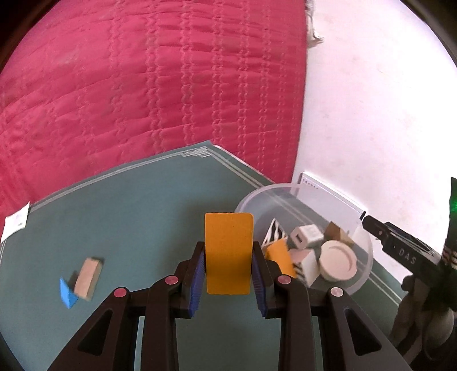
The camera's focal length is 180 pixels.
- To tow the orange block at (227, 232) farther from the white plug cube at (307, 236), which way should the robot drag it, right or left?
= left
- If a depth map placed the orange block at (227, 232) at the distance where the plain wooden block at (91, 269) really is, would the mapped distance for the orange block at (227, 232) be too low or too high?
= too high
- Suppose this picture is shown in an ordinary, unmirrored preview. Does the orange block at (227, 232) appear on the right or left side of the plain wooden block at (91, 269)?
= right
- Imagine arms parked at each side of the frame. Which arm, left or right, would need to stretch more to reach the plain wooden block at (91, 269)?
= right
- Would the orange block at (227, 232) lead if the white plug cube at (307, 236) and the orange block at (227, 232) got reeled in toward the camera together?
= yes
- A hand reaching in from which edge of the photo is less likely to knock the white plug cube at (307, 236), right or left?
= left
